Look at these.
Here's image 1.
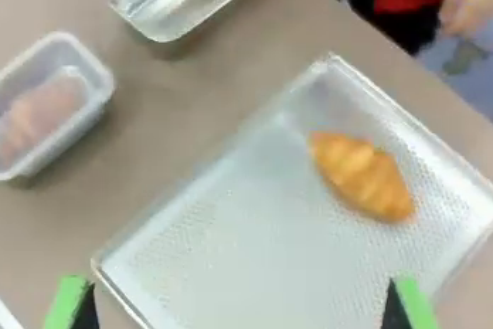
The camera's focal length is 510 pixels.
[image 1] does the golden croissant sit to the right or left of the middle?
right
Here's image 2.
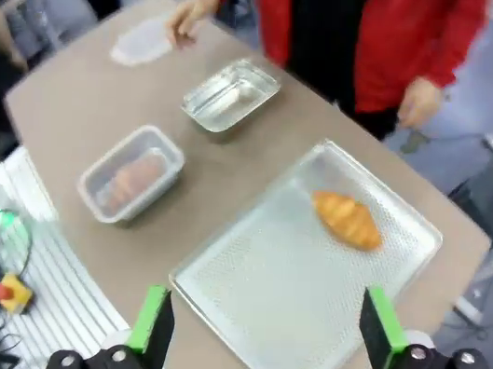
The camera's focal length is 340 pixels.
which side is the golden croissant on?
right
